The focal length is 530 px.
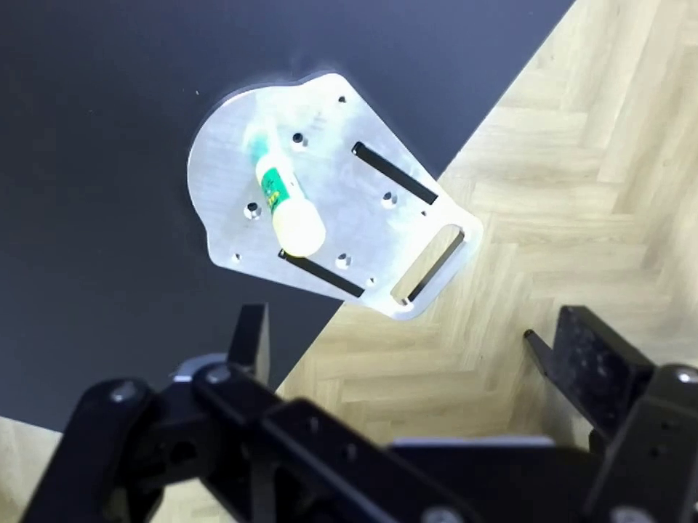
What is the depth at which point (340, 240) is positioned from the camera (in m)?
0.487

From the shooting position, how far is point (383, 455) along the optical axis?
84mm

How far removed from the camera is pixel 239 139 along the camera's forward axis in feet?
1.370

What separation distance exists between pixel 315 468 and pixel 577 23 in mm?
1438

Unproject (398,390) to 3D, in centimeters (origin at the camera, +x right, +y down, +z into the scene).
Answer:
(15.4, 40.7, 169.2)

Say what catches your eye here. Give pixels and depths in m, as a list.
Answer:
- plate [345, 200]: 0.469 m
- stick [285, 203]: 0.359 m

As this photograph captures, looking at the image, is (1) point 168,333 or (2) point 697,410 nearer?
(2) point 697,410

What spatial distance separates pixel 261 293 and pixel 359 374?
3.779 feet

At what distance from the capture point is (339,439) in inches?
3.44

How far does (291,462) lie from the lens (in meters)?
0.084

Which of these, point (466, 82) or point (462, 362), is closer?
point (466, 82)

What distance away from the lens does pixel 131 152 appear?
41.6 centimetres

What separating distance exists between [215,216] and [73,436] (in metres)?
0.365

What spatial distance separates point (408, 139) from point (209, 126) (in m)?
0.174

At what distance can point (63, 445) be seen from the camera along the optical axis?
0.292 ft

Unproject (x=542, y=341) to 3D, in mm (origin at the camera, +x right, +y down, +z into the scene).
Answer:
(604, 252, 1715)

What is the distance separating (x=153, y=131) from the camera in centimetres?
41.3

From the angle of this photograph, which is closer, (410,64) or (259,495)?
(259,495)
